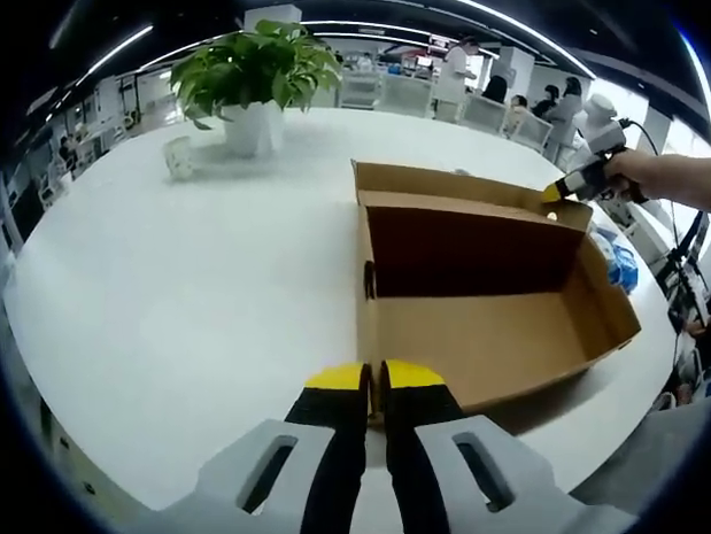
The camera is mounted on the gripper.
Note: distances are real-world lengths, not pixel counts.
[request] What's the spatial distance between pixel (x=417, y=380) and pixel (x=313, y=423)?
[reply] 4.6 cm
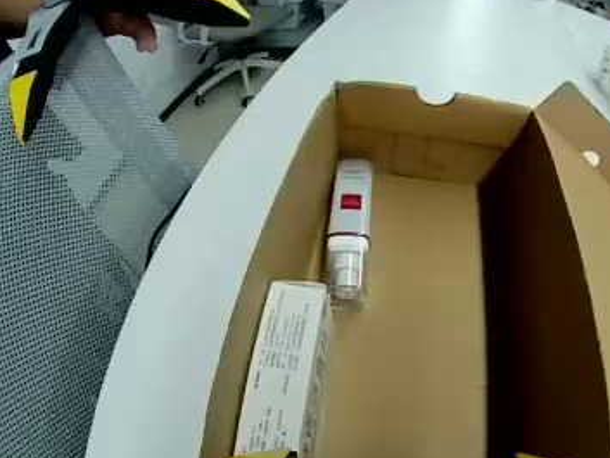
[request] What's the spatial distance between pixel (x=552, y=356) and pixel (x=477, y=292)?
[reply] 8.9 cm
